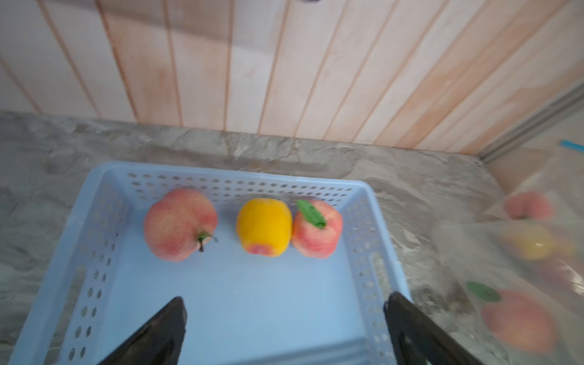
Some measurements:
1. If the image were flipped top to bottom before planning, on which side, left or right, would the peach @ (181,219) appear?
left
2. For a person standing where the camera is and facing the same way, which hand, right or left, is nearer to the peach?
left
